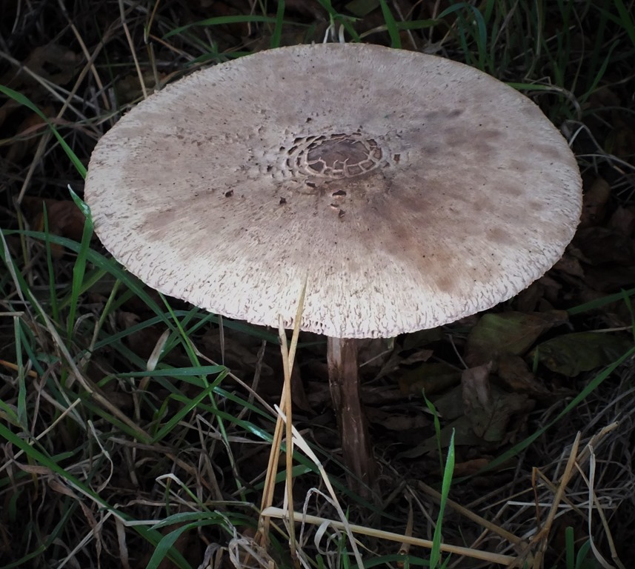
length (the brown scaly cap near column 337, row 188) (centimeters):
18.2
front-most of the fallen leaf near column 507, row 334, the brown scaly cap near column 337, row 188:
brown scaly cap
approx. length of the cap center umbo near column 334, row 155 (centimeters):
3.6
